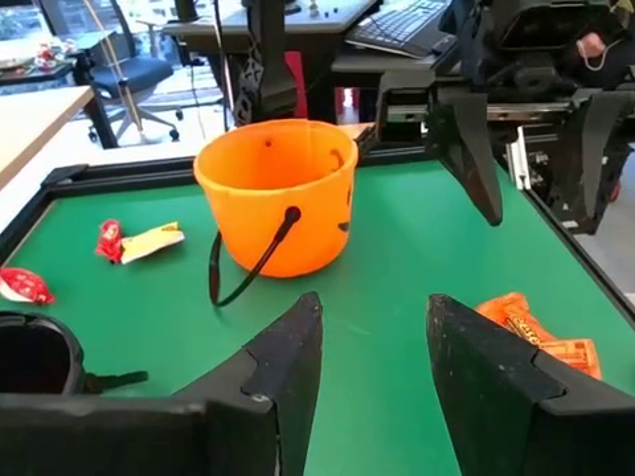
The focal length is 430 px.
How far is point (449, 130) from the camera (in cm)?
26.8
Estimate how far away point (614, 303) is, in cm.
43.8
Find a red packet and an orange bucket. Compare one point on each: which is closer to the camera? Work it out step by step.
Red packet: pixel (21, 286), depth: about 50.1 cm
Orange bucket: pixel (274, 169), depth: about 56.2 cm
Depths: 50.1 < 56.2
Closer: red packet
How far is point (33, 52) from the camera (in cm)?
178.5
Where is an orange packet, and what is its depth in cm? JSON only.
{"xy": [574, 351], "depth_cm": 36.1}
